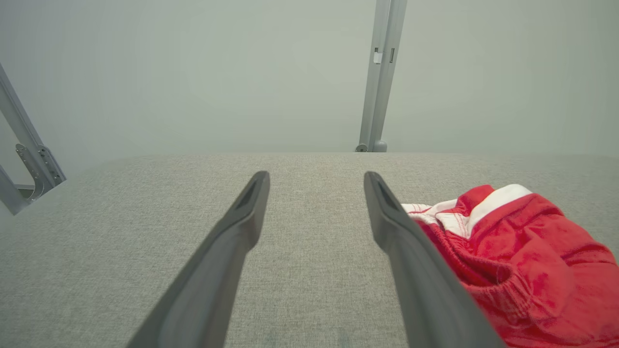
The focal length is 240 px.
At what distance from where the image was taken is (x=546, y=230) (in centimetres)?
18.5

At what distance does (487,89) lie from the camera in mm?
641

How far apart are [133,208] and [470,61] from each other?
0.777m

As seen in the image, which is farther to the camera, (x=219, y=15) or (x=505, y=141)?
(x=505, y=141)

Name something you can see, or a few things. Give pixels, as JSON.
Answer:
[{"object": "garment", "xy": [507, 260]}]

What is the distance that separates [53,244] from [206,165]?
185 millimetres

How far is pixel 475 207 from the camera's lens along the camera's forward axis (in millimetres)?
199

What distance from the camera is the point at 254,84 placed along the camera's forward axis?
0.613 metres

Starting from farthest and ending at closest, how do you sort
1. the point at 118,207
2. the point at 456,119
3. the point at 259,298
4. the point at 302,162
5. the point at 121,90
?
the point at 456,119 → the point at 121,90 → the point at 302,162 → the point at 118,207 → the point at 259,298

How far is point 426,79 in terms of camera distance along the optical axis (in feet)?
2.061

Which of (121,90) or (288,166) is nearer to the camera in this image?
(288,166)

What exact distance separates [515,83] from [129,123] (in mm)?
1079

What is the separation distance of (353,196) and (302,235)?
0.280 feet

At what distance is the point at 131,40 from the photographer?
54.8cm

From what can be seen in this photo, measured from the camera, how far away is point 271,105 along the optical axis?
643 millimetres

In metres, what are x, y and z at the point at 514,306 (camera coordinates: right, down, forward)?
(0.110, 0.075, 0.121)

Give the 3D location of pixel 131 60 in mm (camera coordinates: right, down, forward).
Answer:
(-440, -263, 571)

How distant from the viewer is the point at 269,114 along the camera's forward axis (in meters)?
0.654
